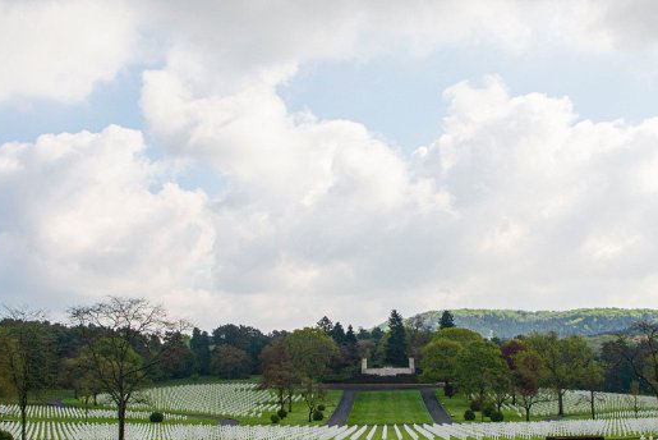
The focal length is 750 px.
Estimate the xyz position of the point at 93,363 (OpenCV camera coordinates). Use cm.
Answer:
(-1642, 1018, 5469)

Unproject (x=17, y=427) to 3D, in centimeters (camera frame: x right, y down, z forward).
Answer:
(-2435, 1640, 6159)

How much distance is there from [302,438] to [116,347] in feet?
44.7

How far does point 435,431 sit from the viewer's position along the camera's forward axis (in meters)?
50.6

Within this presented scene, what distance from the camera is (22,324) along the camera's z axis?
5918 cm

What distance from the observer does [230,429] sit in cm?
5432

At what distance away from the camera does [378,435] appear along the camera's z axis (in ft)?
167

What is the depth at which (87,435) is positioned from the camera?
49.3 meters

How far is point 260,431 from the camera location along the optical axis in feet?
167

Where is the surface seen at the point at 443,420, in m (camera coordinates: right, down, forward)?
(12.29, 21.20, 78.65)

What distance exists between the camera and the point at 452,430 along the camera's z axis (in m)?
50.3

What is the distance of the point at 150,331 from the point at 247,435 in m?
9.32

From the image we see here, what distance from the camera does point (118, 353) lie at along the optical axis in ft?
167

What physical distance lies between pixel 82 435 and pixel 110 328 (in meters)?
6.91

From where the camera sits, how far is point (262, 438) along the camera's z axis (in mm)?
48647
